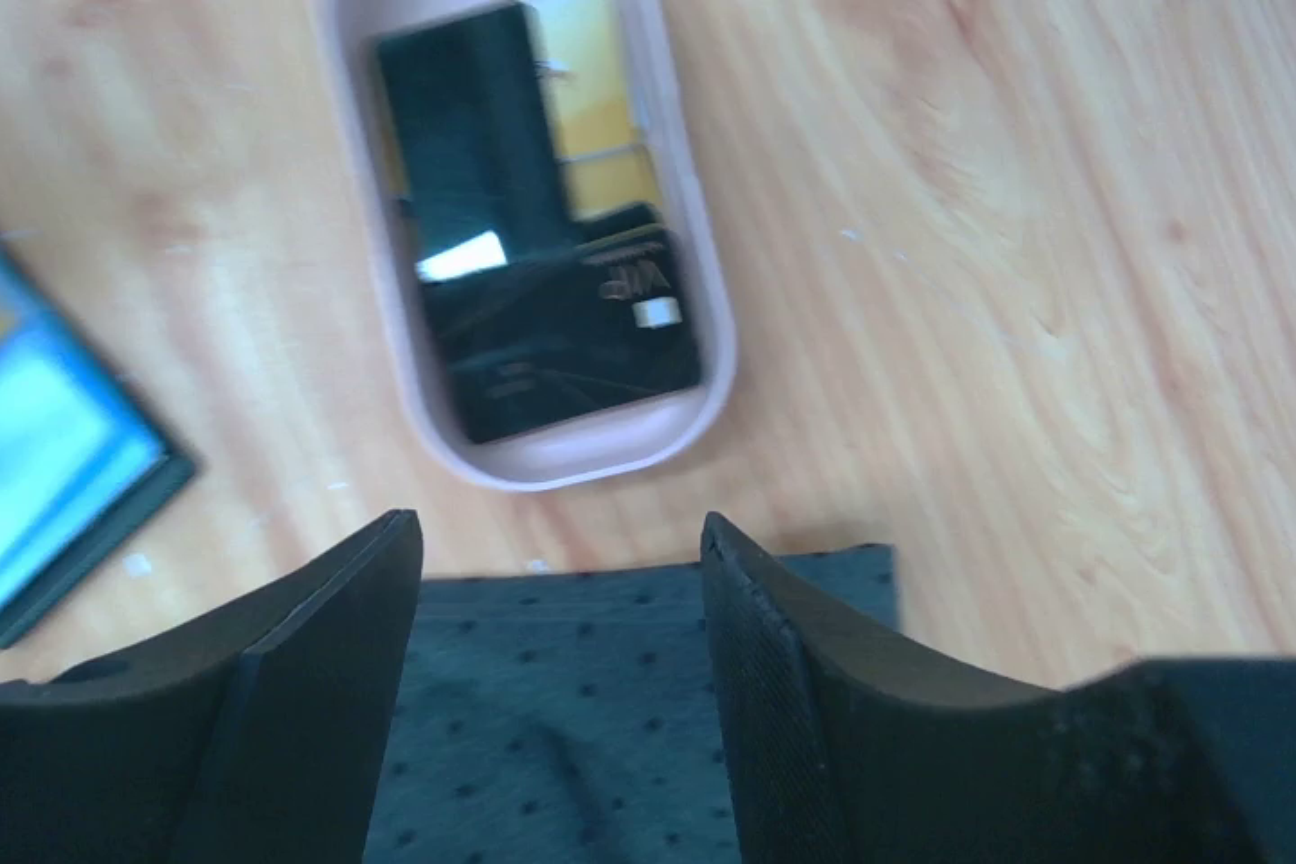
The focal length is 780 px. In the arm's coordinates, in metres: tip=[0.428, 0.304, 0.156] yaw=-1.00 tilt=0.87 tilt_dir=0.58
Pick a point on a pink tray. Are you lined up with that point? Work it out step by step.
Pink tray: at (548, 472)
Where the gripper would land if lowered vertically: (570, 486)
Offset right in the picture ≈ -0.008 m
Offset up in the picture ≈ 0.004 m
Picture right, in the arm's axes = (cos(yaw), sin(yaw)) = (cos(-1.00), sin(-1.00)) = (0.540, -0.841)
Picture up, in the arm's axes = (-sin(yaw), cos(yaw)) = (0.841, 0.540)
Move = offset right × picture right + offset up × picture up = -0.008 × (0.540, -0.841) + 0.004 × (0.841, 0.540) = (-0.001, 0.009) m
Goal = tip + move = (0.428, 0.304) + (-0.001, 0.009) = (0.427, 0.313) m
Length of the move = √((-0.001)² + 0.009²) = 0.009 m
Lined up (within 0.02 m)? 0.009 < 0.02, so yes
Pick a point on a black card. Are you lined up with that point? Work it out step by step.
Black card: at (566, 351)
Where the gripper would land if lowered vertically: (570, 486)
Offset right in the picture ≈ -0.001 m
Offset up in the picture ≈ 0.046 m
Picture right, in the arm's axes = (cos(yaw), sin(yaw)) = (cos(-1.00), sin(-1.00)) = (0.540, -0.841)
Picture up, in the arm's axes = (-sin(yaw), cos(yaw)) = (0.841, 0.540)
Move = offset right × picture right + offset up × picture up = -0.001 × (0.540, -0.841) + 0.046 × (0.841, 0.540) = (0.038, 0.026) m
Goal = tip + move = (0.428, 0.304) + (0.038, 0.026) = (0.466, 0.330) m
Length of the move = √(0.038² + 0.026²) = 0.046 m
Lined up (within 0.02 m)? 0.046 ≥ 0.02, so no
